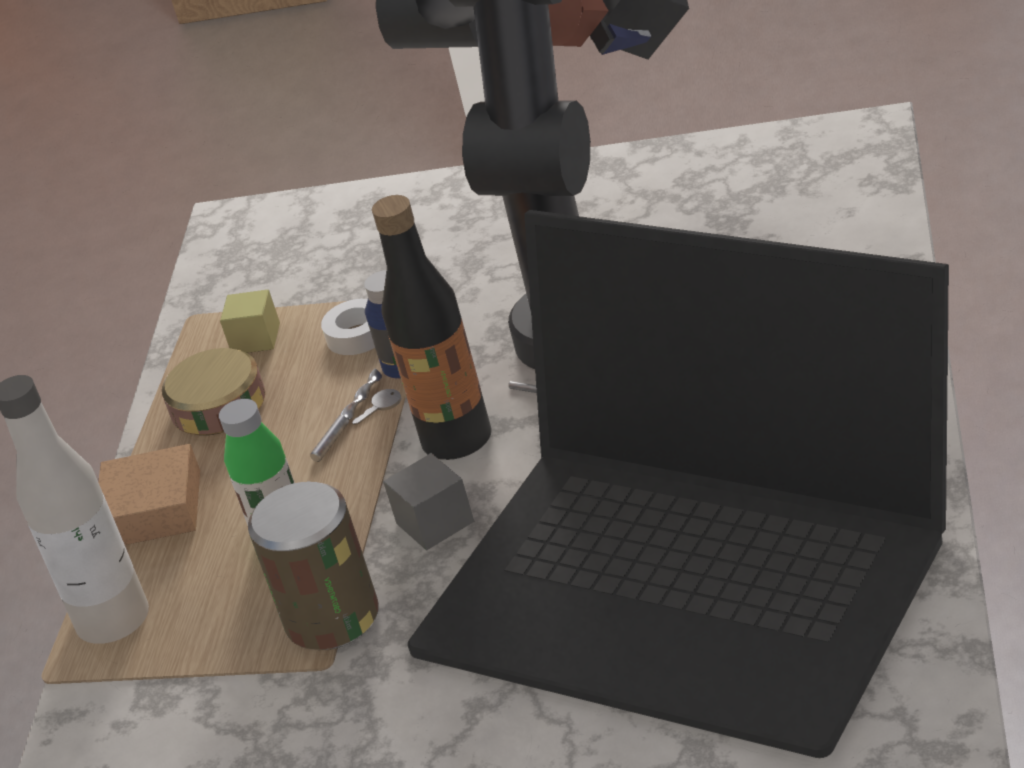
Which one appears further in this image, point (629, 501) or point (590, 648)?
point (629, 501)

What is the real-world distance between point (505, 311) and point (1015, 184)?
1.796m

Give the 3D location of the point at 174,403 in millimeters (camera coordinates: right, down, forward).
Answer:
(-287, 17, 1916)

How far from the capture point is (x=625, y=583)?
1.659 meters

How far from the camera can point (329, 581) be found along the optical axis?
64.63 inches

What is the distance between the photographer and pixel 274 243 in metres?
2.153

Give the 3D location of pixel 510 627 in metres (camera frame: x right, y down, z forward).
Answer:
(-0.001, 0.178, 1.649)

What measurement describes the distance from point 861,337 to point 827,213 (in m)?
0.415

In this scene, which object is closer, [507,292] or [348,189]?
[507,292]

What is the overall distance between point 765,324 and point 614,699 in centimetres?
29.6

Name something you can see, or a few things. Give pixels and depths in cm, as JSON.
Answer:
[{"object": "bottle", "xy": [71, 522], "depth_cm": 167.0}]

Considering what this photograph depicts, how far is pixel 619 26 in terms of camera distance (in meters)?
2.051

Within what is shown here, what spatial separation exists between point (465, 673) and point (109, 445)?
1.976 metres

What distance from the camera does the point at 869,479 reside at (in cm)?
164.9

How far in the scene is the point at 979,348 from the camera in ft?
10.717

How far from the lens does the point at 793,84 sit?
3.947 metres

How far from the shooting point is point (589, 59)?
4.164m

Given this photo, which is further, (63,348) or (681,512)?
(63,348)
